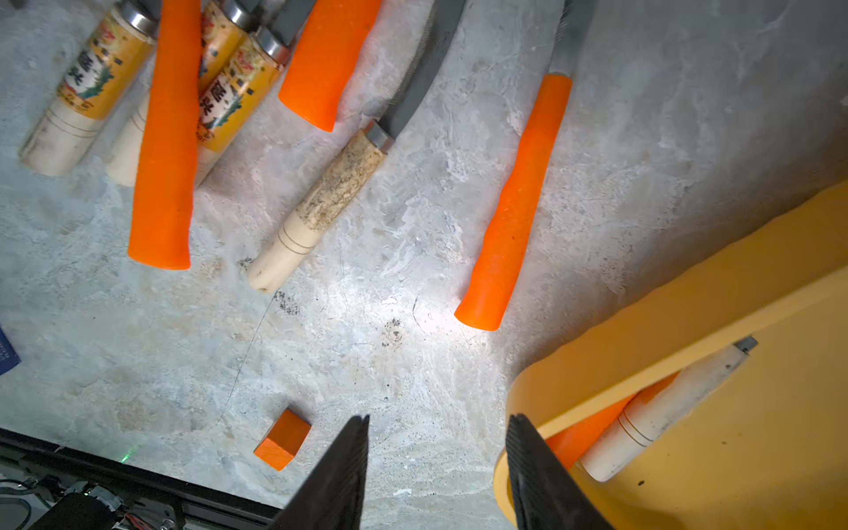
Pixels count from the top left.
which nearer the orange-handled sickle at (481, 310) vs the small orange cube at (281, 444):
The orange-handled sickle.
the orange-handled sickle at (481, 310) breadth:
2.1 cm.
